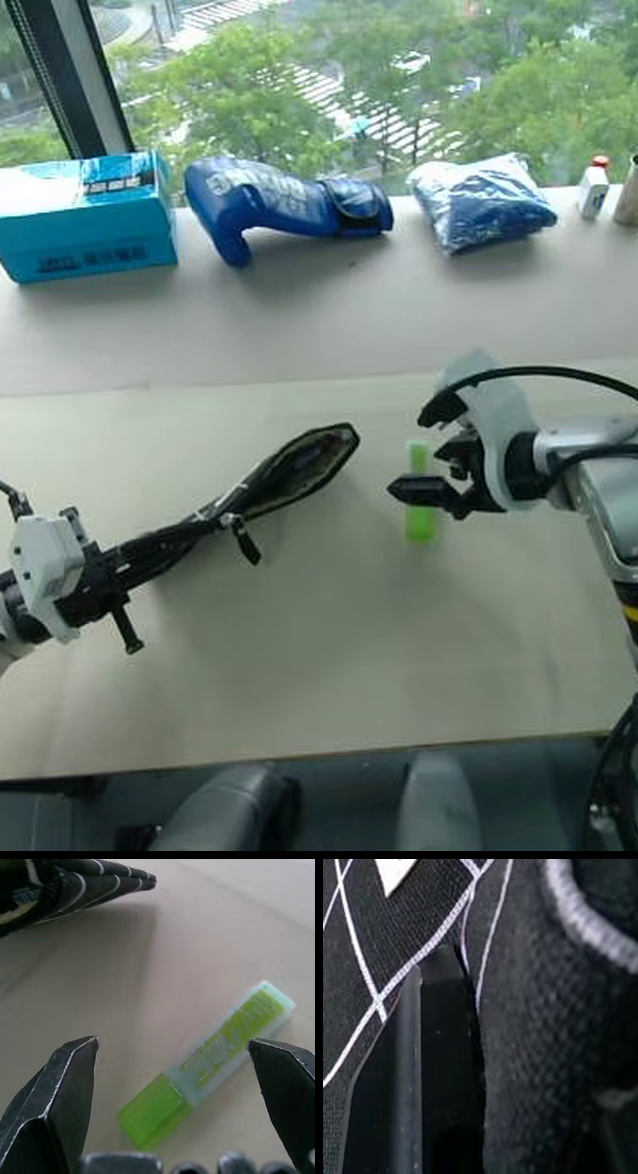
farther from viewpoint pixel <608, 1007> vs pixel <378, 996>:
Pixel <378, 996>.
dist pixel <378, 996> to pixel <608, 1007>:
3.0 inches.
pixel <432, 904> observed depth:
4.6 inches.
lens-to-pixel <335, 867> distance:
6.3 inches.
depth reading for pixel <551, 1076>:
2.3 inches.
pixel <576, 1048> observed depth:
2.2 inches.
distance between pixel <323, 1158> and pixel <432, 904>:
2.1 inches.
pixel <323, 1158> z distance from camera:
4.6 inches.
